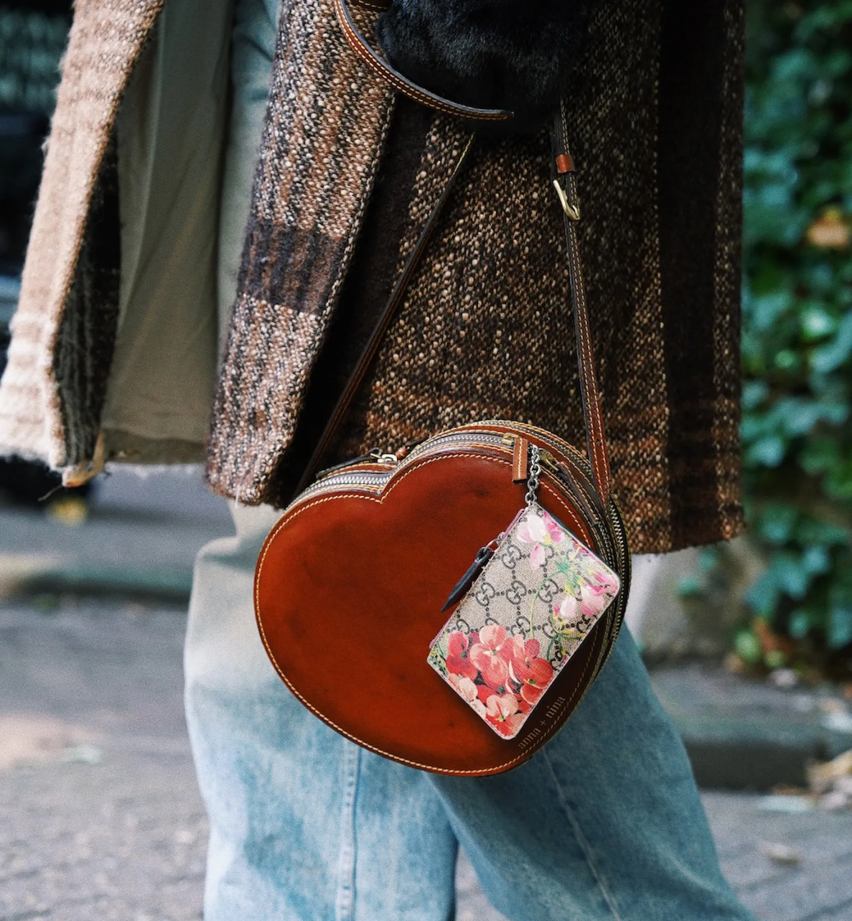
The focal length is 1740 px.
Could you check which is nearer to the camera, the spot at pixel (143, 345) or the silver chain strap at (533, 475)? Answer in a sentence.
Of the spot at pixel (143, 345) and the silver chain strap at (533, 475), the camera is closer to the silver chain strap at (533, 475).
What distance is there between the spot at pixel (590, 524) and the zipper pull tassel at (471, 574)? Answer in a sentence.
In the real scene, the spot at pixel (590, 524) and the zipper pull tassel at (471, 574) are separated by 74mm, point to point.
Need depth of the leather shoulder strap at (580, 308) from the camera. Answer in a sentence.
Looking through the camera, the leather shoulder strap at (580, 308) is about 1031mm away.
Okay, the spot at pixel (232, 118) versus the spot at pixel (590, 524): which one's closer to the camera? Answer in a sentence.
Weighing the spot at pixel (232, 118) against the spot at pixel (590, 524) for camera distance, the nearer is the spot at pixel (590, 524).
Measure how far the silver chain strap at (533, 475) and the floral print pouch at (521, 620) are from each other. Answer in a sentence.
Between the silver chain strap at (533, 475) and the floral print pouch at (521, 620), the distance is 83mm.
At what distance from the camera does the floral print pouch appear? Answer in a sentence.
The floral print pouch lies at roughly 983mm from the camera.
